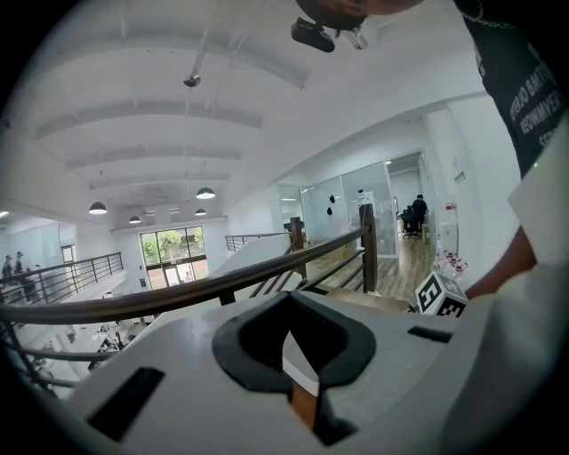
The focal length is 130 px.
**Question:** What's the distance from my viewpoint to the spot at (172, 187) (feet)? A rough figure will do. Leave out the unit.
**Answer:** 15

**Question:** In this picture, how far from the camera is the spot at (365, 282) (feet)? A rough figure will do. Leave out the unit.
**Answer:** 5

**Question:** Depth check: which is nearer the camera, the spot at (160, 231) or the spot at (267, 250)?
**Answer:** spot at (267, 250)

